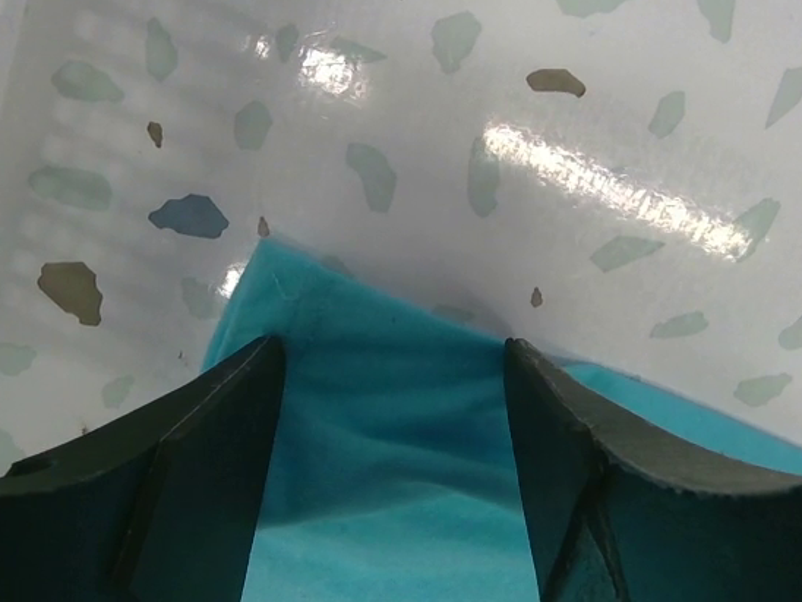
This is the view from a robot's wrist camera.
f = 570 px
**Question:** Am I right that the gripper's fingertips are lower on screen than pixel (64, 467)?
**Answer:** No.

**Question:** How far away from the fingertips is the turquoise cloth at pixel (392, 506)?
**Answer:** Roughly 46 mm.

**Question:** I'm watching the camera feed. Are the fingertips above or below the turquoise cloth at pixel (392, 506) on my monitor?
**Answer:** Above.

